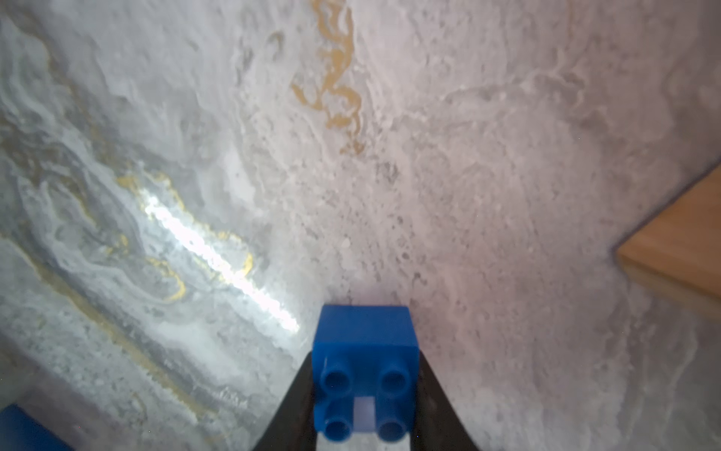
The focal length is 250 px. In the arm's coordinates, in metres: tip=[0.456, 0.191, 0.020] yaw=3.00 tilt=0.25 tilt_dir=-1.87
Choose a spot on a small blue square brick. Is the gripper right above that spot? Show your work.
Small blue square brick: pixel (364, 343)
Spot straight below the gripper: (362, 365)
Gap right in the image ≈ -0.001 m
Gap up in the image ≈ 0.022 m
Image right, in the arm's axes = (cos(yaw), sin(yaw)) = (cos(3.00), sin(3.00)) = (-0.990, 0.141)
Image up, in the arm's axes = (-sin(yaw), cos(yaw)) = (-0.141, -0.990)
Move = gap right · image right + gap up · image up = -0.001 · (-0.990, 0.141) + 0.022 · (-0.141, -0.990) = (-0.002, -0.022) m
Goal = tip + move = (0.456, 0.191) + (-0.002, -0.022) = (0.454, 0.169) m
Length of the move = √((-0.002)² + (-0.022)²) = 0.022 m
Lined up (within 0.02 m)? 0.022 ≥ 0.02, so no
